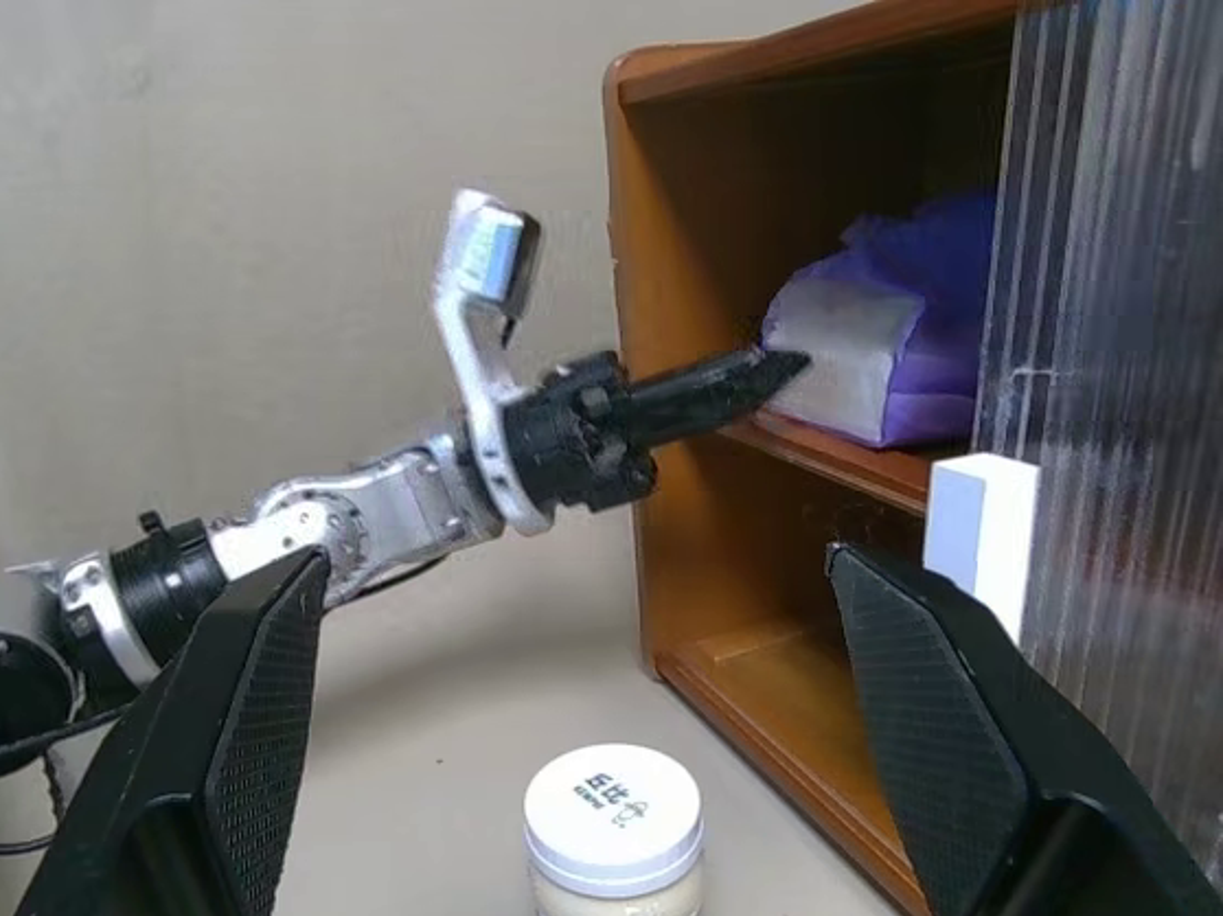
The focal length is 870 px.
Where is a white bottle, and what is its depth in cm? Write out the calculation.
Position in the image: (612, 809)
Edges: (531, 850), (700, 850)
Size in pixels = 700 − 531 = 169 px
Actual size ≈ 5.0 cm
Depth = focal length × actual size / size in pixels = 870 × 5.0 / 169 = 25.7 cm
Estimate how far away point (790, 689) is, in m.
0.41
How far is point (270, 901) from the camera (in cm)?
8.3
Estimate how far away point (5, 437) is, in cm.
88.1
